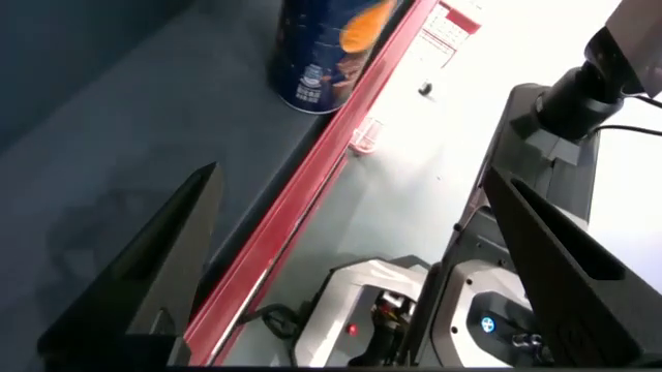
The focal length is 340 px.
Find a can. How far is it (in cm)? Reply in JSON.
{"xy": [329, 29], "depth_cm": 19.8}
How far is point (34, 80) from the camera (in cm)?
21.1
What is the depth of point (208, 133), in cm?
22.7
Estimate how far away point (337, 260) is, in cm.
118.0
